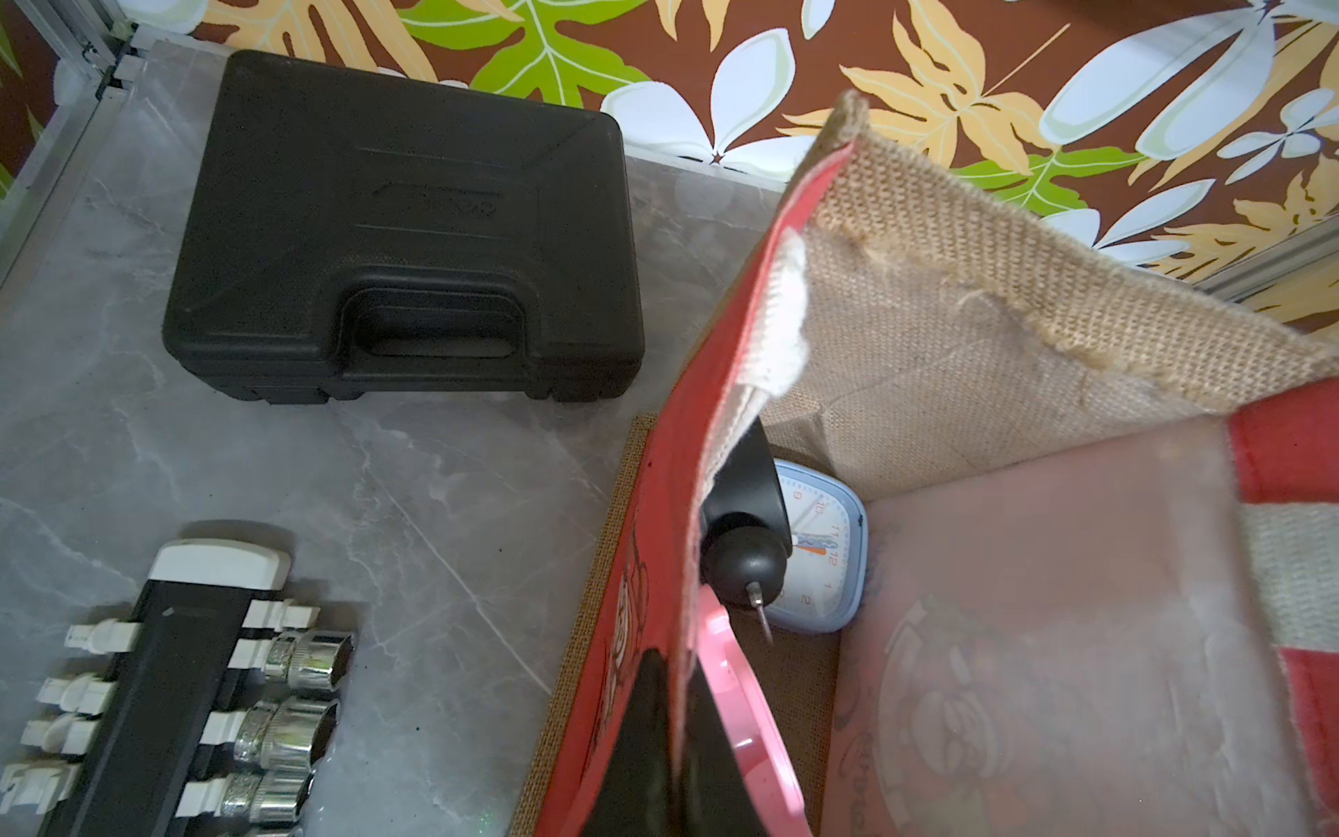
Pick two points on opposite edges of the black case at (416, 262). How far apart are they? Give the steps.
Physical size: about 18.6 cm
Opposite edges: (394, 389), (448, 86)
Apparent size = sqrt((448 - 394)^2 + (389 - 86)^2) = 308 px
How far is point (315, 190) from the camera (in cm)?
25.2
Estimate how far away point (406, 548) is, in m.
0.267
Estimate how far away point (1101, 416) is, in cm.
16.8
